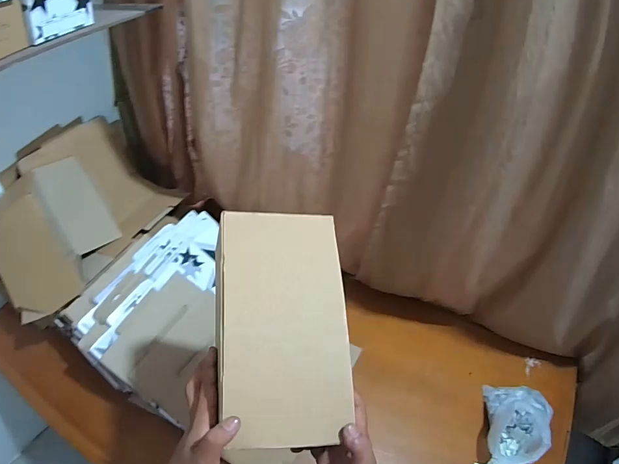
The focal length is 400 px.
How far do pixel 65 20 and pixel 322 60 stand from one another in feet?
1.565

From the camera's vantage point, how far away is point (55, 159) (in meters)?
0.888

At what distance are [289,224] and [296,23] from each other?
1.228 ft

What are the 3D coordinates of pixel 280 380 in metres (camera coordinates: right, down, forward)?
(-0.024, 0.153, 0.395)

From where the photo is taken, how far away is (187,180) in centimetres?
120.5

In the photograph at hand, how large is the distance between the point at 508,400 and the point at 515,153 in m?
0.576

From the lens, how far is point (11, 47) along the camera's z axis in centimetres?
47.3

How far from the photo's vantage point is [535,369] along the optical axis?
924 mm

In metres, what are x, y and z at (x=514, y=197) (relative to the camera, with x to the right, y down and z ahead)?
(0.392, -0.051, 0.684)

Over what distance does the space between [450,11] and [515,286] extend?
602mm

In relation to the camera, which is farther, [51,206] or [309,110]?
[51,206]

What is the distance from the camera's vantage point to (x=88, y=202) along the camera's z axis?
0.909 m

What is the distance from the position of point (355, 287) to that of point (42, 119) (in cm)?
93.8

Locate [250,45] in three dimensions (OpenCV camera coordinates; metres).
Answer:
(-0.100, -0.349, 0.691)

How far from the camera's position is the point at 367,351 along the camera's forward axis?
950 mm

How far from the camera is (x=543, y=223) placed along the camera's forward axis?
2.305 ft

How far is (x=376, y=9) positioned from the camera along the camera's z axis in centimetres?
56.8

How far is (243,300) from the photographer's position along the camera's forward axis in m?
0.421

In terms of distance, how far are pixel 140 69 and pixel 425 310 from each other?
99.3 centimetres
